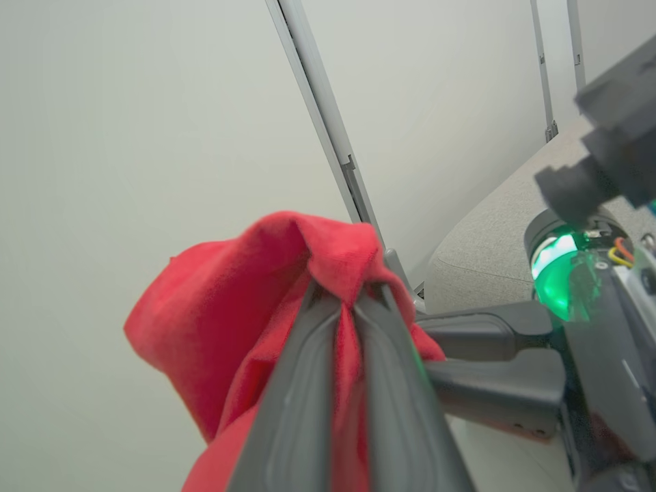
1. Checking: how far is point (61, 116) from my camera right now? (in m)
Somewhere near 0.443 m.
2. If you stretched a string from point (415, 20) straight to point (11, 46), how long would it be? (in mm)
Roughly 794 mm in a straight line.
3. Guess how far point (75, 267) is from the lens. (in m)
0.471 m, roughly.
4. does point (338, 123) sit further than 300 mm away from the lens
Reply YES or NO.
YES.
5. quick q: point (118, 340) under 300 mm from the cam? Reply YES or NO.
NO.
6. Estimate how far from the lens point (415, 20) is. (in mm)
Depth: 803 mm.
